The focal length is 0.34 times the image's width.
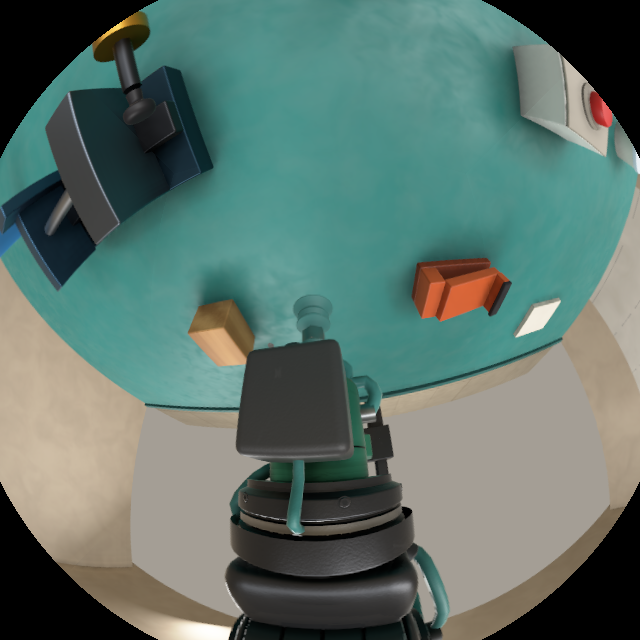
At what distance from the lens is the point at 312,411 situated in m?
0.052

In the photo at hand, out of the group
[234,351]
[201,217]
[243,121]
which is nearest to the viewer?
[243,121]

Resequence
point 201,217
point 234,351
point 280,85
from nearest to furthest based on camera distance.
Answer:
point 280,85
point 201,217
point 234,351

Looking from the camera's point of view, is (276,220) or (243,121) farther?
(276,220)

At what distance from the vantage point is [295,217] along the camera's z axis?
185 millimetres

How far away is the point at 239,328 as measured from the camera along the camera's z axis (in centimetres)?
26.3

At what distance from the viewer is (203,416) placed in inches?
131.22

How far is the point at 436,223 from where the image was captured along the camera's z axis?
0.189 metres

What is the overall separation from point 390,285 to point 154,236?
28.4 cm

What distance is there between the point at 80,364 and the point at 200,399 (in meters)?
2.734

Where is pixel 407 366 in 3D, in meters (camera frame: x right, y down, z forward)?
(0.179, 0.095, 0.412)

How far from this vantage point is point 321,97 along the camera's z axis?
0.103 metres

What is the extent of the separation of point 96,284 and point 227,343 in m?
0.257

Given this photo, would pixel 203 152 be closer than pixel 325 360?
No

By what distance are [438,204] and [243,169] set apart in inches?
7.34

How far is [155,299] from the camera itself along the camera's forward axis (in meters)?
0.244

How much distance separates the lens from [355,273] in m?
0.238

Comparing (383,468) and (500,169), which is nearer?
(500,169)

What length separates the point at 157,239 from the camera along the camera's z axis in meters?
0.181

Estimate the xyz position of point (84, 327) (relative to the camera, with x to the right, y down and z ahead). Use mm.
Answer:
(-526, 17, 275)

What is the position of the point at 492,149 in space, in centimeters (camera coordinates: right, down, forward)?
(17.2, -17.0, 11.6)

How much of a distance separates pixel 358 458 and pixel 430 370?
0.447 meters

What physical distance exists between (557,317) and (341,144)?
0.675m
